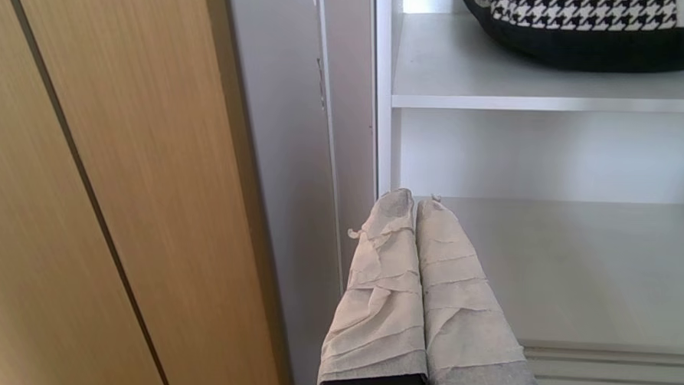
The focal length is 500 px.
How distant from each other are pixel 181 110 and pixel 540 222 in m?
0.910

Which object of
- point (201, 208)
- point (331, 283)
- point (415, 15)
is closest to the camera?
point (201, 208)

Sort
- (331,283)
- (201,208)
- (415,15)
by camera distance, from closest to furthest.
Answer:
(201,208) < (331,283) < (415,15)

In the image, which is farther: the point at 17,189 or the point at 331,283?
the point at 331,283

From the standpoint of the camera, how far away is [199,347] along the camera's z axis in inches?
23.91

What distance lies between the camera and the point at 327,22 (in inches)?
20.61

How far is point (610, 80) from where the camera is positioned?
0.668 metres

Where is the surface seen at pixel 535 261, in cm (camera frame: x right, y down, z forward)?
(41.2, 14.7, 102.5)

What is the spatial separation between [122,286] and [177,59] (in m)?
0.284

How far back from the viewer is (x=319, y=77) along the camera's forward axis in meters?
0.545

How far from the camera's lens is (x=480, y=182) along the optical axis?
1197 mm

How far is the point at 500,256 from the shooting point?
104.6cm

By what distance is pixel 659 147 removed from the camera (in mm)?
1070

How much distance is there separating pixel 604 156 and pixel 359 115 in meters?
0.783

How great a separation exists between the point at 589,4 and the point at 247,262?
0.528m

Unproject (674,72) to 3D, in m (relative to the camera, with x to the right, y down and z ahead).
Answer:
(0.461, -0.166, 0.675)

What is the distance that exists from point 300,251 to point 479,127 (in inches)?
24.57

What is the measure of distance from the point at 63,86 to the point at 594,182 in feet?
3.583

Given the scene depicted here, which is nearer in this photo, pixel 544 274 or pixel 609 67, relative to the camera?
pixel 609 67

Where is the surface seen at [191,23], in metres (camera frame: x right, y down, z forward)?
(-0.120, -0.134, 0.412)

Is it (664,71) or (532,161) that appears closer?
(664,71)

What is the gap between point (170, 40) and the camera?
1.378 ft

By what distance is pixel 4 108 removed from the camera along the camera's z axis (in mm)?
468
